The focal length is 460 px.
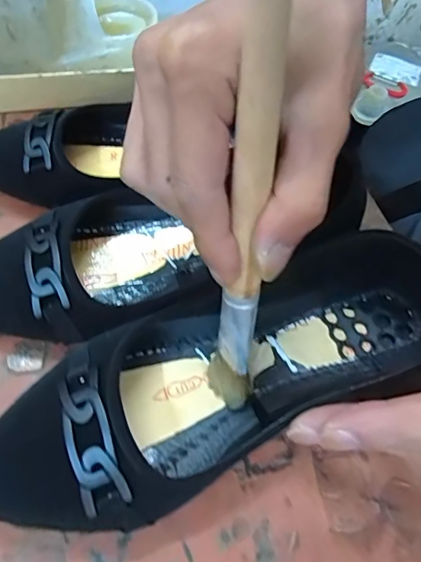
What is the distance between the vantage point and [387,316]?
27.9cm

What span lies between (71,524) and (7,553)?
39 mm

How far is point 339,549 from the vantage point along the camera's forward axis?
0.239 m

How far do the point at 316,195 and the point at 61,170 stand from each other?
17.3 centimetres

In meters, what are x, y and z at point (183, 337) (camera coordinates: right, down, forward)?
(-0.017, 0.027, 0.266)

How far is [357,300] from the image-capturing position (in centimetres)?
28.3

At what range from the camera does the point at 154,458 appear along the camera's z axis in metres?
0.240

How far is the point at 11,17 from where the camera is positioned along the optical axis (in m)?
0.277

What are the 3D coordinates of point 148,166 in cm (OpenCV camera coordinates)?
(-2.6, -4.8, 17.9)

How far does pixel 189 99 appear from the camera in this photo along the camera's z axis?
0.144m

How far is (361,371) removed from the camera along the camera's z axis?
26.2cm

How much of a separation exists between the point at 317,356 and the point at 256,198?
12.5 centimetres

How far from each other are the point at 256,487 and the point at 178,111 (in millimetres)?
181

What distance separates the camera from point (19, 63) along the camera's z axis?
12.39 inches

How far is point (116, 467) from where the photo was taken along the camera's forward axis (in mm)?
201

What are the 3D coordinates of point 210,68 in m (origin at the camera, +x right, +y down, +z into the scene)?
(0.000, -0.071, 0.139)

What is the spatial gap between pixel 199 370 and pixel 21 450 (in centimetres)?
9.3
